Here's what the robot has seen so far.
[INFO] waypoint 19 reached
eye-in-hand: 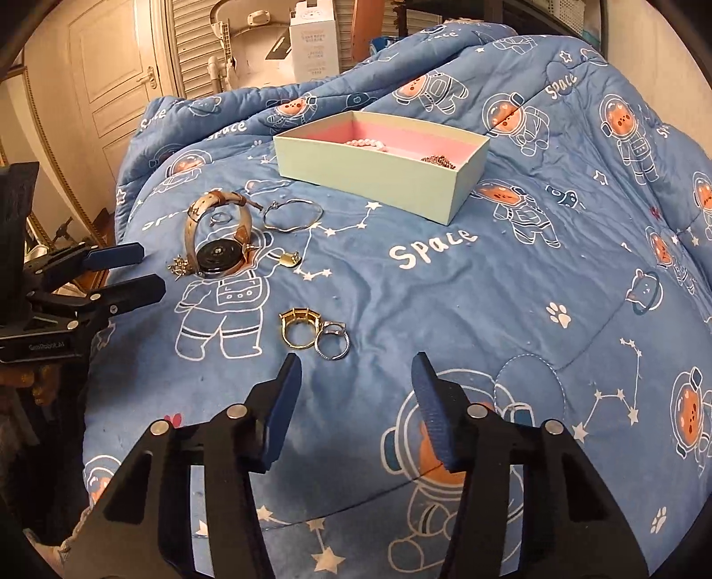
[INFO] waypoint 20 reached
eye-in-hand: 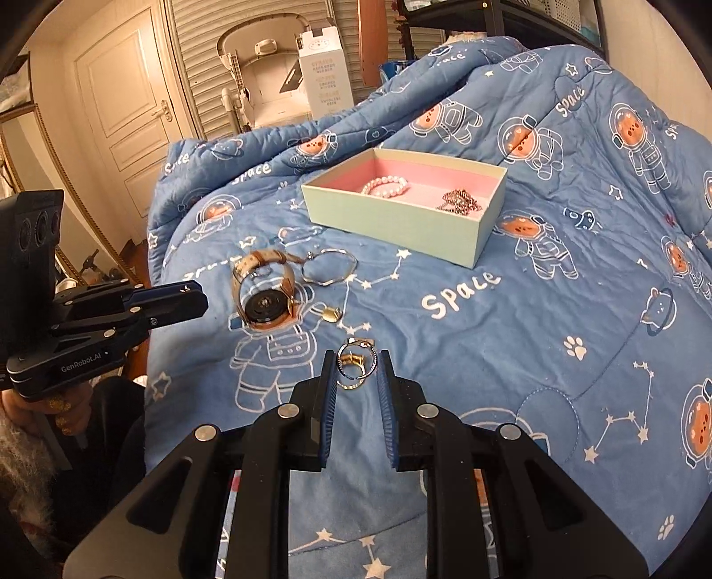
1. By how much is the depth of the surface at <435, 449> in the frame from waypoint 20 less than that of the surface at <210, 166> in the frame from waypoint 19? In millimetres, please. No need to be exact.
246
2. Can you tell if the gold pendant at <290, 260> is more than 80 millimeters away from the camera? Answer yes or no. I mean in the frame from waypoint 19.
yes
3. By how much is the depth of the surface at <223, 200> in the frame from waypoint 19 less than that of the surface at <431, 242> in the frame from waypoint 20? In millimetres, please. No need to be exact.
70
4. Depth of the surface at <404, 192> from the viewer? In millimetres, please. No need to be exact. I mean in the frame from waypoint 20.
347
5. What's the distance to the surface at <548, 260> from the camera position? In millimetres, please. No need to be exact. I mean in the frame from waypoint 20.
211
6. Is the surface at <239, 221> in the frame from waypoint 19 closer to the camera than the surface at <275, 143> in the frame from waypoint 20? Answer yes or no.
yes
